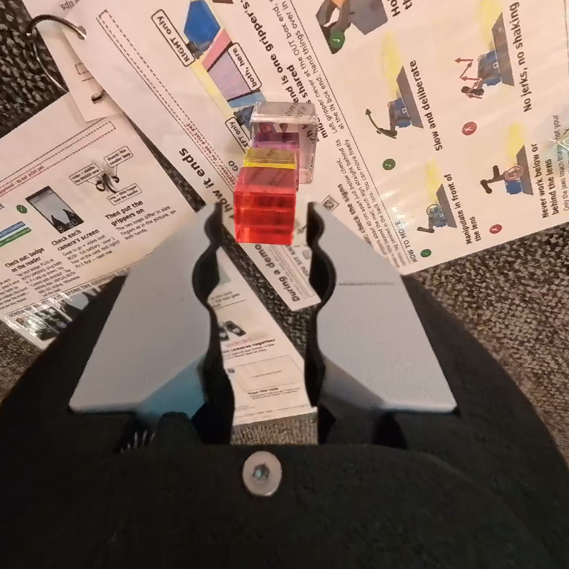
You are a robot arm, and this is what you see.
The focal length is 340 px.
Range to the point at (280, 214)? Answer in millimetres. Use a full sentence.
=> From the viewpoint of this photo, the point at (280, 214) is 135 mm away.
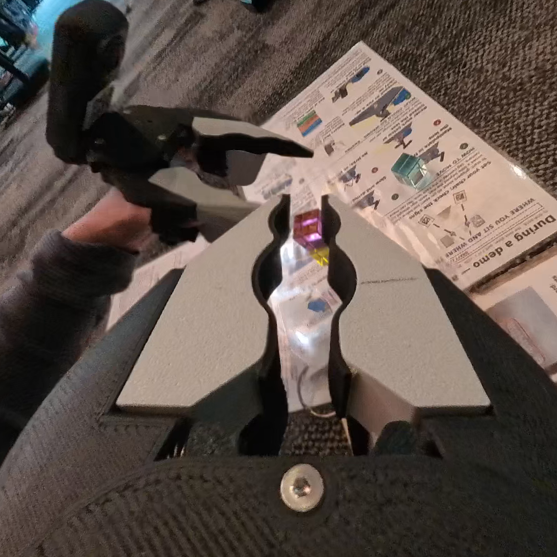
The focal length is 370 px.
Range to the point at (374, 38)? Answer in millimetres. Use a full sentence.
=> From the viewpoint of this photo, the point at (374, 38) is 519 mm away.
